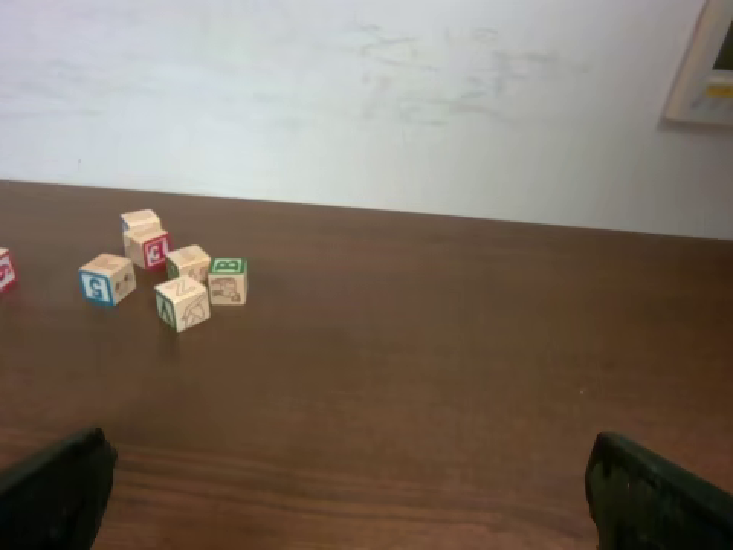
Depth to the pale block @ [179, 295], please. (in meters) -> 0.381 metres
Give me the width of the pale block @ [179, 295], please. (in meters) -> 0.042 metres
